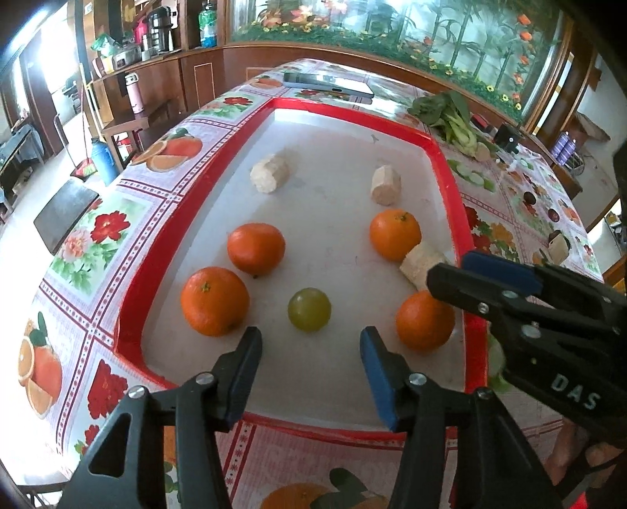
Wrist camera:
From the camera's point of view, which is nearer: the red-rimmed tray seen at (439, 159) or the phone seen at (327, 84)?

The red-rimmed tray is nearer the lens.

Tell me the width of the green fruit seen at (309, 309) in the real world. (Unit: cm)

The green fruit seen at (309, 309): about 2.2 cm.

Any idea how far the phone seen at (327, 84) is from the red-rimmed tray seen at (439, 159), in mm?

I get 263 mm.

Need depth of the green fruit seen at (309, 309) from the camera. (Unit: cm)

The depth is 11.8 cm.

